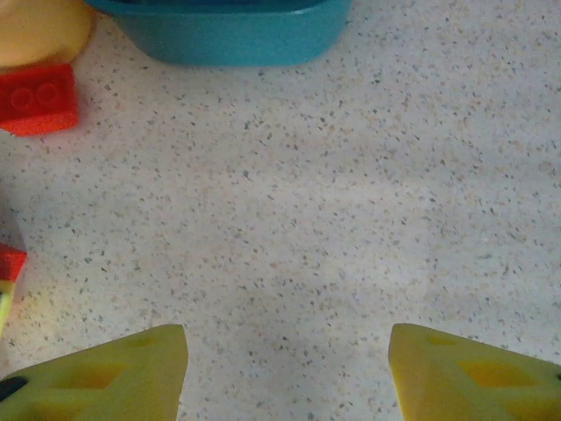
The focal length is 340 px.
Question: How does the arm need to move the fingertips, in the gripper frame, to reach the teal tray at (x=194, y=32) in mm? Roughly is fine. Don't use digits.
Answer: Left forty-seven millimetres, up seventy-eight millimetres, forward one hundred twenty-eight millimetres.

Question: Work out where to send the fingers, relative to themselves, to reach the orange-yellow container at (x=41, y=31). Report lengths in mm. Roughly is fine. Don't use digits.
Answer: Left one hundred thirty-seven millimetres, up eighty millimetres, forward one hundred forty-eight millimetres.

